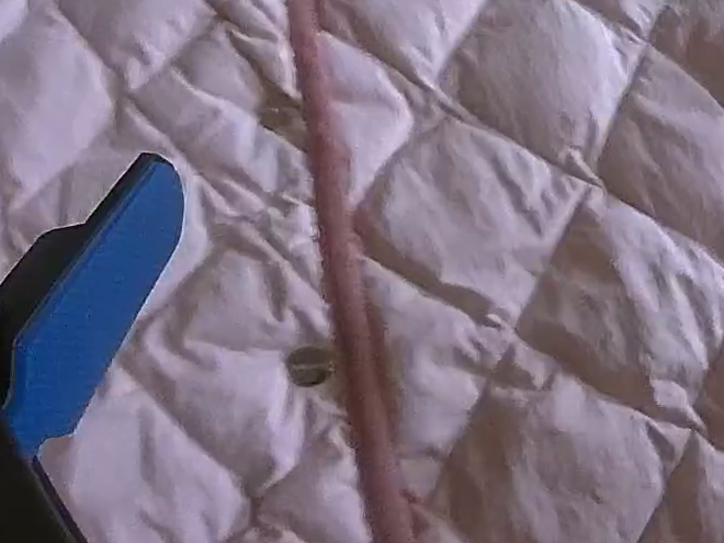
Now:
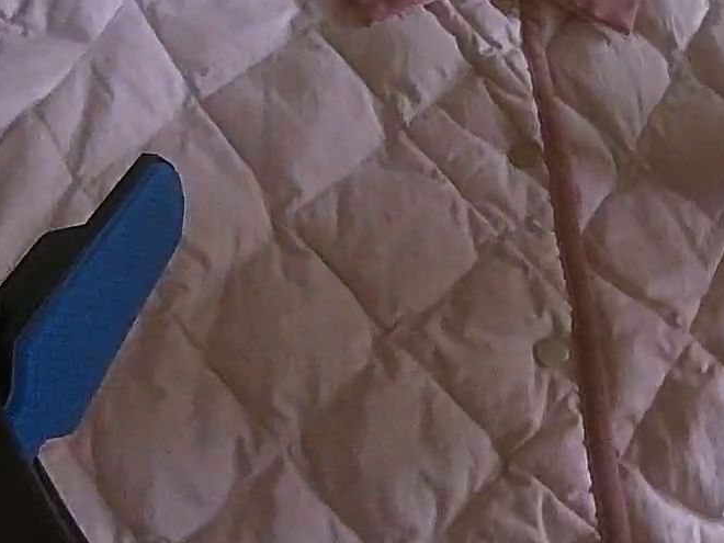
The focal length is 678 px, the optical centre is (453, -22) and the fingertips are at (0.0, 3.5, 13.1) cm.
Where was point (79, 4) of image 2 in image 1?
out of view
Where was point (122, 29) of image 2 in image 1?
out of view
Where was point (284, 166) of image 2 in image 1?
[4, 160]
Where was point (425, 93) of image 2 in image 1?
[155, 53]
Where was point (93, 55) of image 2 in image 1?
out of view
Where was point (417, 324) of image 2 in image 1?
[136, 334]
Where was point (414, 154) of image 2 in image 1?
[140, 126]
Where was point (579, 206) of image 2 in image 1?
[347, 168]
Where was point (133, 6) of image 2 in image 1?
out of view
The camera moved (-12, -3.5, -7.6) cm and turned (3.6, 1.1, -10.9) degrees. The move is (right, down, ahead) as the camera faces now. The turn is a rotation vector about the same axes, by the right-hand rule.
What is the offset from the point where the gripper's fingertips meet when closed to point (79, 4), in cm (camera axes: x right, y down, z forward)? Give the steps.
Same point in image 1: out of view, so can't triangulate
Estimated depth ≈ 30.2 cm
Right of the camera ≈ -18.7 cm
Down from the camera ≈ 1.3 cm
Offset = (right, down, depth) − fingertips = (-18.7, 1.3, 30.2) − (0.0, 3.5, 13.1) = (-18.7, -2.2, 17.1) cm
Would the fingertips close on that exact spot? no
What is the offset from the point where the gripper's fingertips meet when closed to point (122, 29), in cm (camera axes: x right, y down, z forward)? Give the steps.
Same point in image 1: out of view, so can't triangulate
Estimated depth ≈ 30.4 cm
Right of the camera ≈ -16.3 cm
Down from the camera ≈ 2.5 cm
Offset = (right, down, depth) − fingertips = (-16.3, 2.5, 30.4) − (0.0, 3.5, 13.1) = (-16.3, -1.0, 17.3) cm
Would the fingertips close on that exact spot? no
